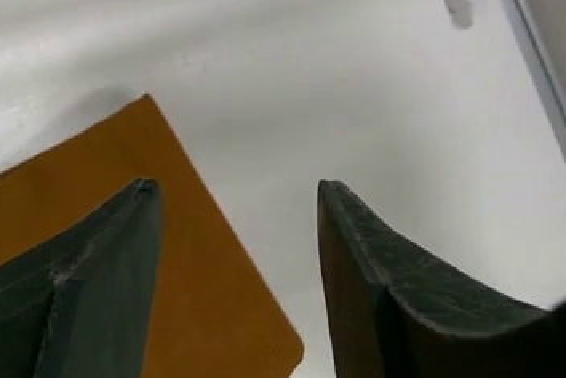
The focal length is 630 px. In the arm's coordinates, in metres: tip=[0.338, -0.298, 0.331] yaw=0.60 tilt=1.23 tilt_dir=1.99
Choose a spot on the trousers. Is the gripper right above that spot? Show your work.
Trousers: at (202, 290)
Where the gripper would land: (51, 272)
Error right in the picture ≈ 0.099 m
Error up in the picture ≈ -0.012 m
Picture right, in the arm's axes = (cos(yaw), sin(yaw)) = (cos(0.60), sin(0.60)) = (0.825, 0.565)
Picture up, in the arm's axes = (-sin(yaw), cos(yaw)) = (-0.565, 0.825)
Move = error right × picture right + error up × picture up = 0.099 × (0.825, 0.565) + (-0.012) × (-0.565, 0.825) = (0.088, 0.046) m
Target = tip + move = (0.338, -0.298) + (0.088, 0.046) = (0.426, -0.252) m
Length of the move = √(0.088² + 0.046²) = 0.099 m
Lined up (within 0.02 m)? 0.099 ≥ 0.02, so no
